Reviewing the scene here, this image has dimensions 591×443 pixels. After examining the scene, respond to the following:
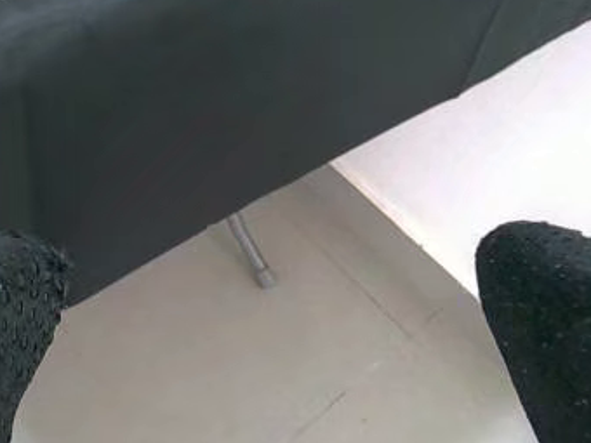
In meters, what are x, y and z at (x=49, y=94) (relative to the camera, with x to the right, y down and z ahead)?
(-0.066, -0.034, 0.185)

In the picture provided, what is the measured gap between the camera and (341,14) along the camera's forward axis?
25.9 centimetres

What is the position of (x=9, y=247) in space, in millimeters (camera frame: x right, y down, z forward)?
(-36, 3, 86)

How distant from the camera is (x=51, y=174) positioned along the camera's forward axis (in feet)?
0.662

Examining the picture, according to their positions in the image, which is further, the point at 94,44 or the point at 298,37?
the point at 298,37

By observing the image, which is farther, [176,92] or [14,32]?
[176,92]

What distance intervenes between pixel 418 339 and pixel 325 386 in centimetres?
15.8

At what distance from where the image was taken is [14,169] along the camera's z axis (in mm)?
191

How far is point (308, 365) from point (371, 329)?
0.360 feet

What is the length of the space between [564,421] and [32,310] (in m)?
0.064

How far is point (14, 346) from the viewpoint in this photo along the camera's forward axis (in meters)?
0.082

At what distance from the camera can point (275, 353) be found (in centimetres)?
90.4

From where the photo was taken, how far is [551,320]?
86mm

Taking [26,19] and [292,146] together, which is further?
[292,146]

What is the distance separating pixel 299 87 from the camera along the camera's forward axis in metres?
0.268

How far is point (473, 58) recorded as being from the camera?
36.4 centimetres

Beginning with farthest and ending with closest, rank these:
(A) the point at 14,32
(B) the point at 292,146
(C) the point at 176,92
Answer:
(B) the point at 292,146
(C) the point at 176,92
(A) the point at 14,32

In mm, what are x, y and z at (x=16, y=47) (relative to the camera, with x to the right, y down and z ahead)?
(-70, -44, 171)

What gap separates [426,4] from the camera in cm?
29.9

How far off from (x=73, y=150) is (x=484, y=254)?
137 mm

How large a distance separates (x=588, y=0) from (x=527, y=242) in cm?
37.8

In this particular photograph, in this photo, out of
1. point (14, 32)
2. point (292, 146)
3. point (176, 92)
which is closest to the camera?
point (14, 32)

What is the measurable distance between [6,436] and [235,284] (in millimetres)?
860
